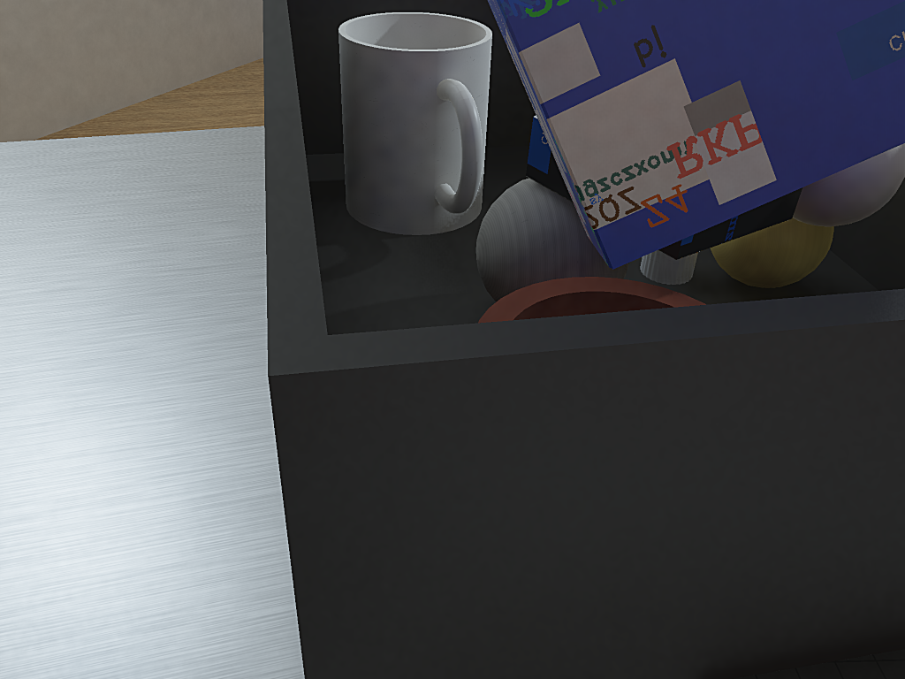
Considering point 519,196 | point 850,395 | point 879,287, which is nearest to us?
point 850,395

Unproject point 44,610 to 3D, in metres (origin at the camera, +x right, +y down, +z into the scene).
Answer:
(-0.120, 0.080, 0.234)

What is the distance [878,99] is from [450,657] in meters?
0.171

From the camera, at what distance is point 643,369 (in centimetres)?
14.9

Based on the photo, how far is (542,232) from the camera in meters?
0.318

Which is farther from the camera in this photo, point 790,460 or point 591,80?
point 591,80

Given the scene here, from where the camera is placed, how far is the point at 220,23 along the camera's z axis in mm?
3484

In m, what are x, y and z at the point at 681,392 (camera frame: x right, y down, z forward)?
(0.045, 0.010, 0.155)

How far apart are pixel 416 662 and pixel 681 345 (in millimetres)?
100

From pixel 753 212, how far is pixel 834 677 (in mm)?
158

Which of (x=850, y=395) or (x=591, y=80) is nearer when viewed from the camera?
(x=850, y=395)

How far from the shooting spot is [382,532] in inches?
6.33

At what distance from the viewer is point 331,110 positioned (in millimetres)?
502

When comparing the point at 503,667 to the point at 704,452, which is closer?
the point at 704,452

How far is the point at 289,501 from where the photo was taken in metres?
0.151

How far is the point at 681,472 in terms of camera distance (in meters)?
0.168

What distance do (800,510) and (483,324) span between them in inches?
3.66

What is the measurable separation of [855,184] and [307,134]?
32.6 cm

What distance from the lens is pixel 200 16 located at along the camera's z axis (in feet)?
11.055

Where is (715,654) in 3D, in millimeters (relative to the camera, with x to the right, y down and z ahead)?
(71, 85, 214)

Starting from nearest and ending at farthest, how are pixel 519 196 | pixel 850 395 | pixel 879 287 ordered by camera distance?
1. pixel 850 395
2. pixel 519 196
3. pixel 879 287

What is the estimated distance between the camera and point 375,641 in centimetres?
18.1

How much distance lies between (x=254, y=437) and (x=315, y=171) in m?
0.242
